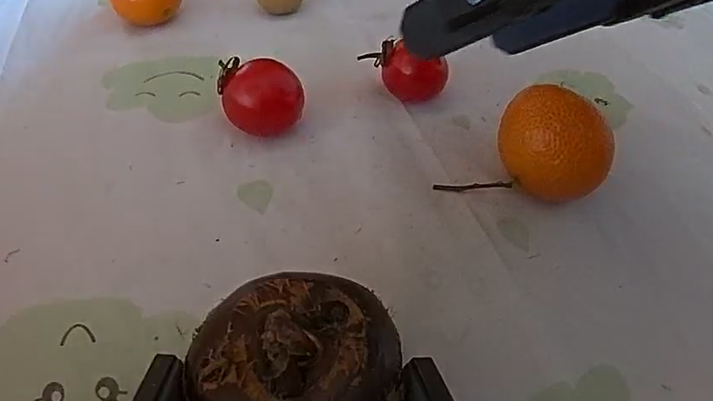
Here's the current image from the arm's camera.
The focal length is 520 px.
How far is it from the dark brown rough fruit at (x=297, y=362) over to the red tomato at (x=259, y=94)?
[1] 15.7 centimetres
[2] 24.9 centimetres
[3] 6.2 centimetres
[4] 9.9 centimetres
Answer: [4]
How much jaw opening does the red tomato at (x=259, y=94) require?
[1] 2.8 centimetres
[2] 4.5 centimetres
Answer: [1]
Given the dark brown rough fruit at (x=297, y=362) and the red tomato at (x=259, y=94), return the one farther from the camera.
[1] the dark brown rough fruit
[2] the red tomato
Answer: [2]
